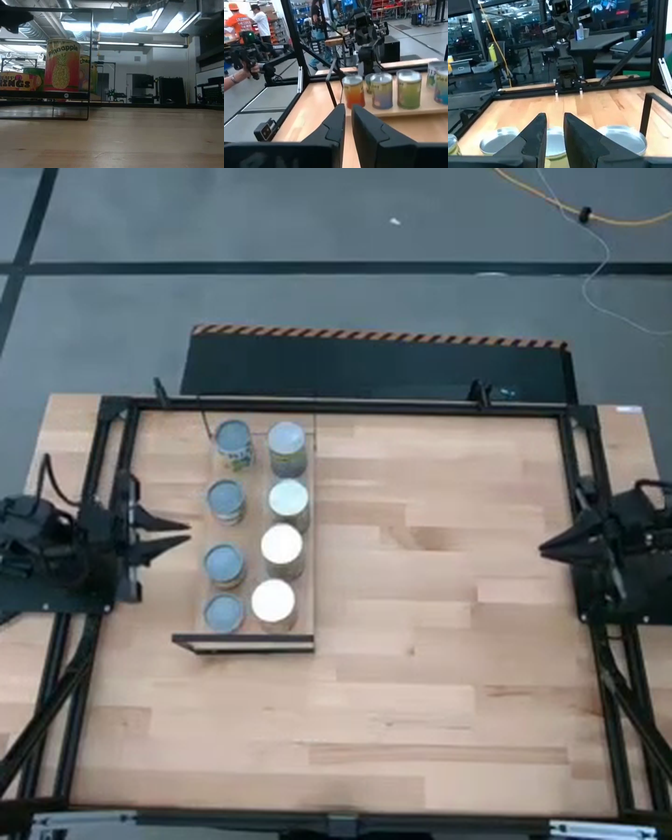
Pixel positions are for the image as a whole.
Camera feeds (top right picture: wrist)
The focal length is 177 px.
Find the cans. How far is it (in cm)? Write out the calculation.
Pixel: (498, 141)
Endpoints: (482, 151), (513, 127)
Size in the image = √((513 - 482)² + (151 - 127)²) = 39 px
Real size ≈ 6.3 cm
Depth = focal length · real size / size in the image = 177 · 6.3 / 39 = 28.6 cm
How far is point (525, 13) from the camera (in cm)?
365.6
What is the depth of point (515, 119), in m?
0.643
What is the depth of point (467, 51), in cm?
385.5
